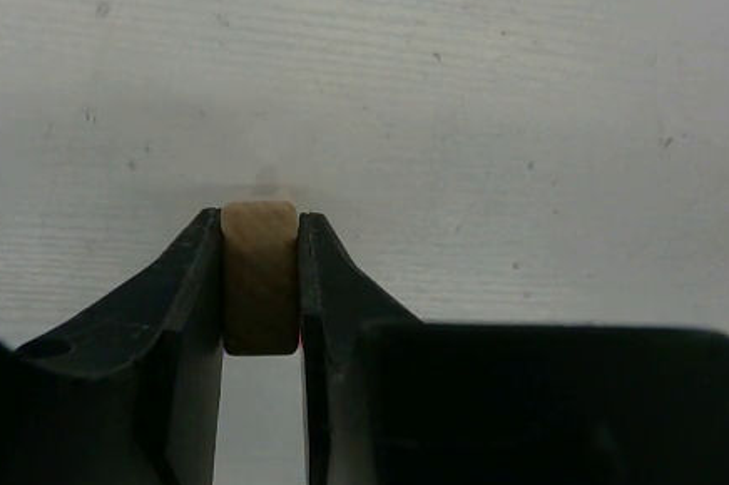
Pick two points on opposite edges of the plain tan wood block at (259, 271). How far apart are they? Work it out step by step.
Real span ≈ 3.1 cm
Endpoints: (259, 201), (259, 355)
Span in pixels = 355 - 201 = 154 px
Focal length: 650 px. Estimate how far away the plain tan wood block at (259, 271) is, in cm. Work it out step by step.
Depth = focal length * real span / span in pixels = 650 * 3.1 / 154 = 13.1 cm
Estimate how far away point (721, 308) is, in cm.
21.2
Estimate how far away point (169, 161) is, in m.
0.194
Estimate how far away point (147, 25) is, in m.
0.190
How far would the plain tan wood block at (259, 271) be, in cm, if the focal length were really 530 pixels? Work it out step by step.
Depth = focal length * real span / span in pixels = 530 * 3.1 / 154 = 10.7 cm
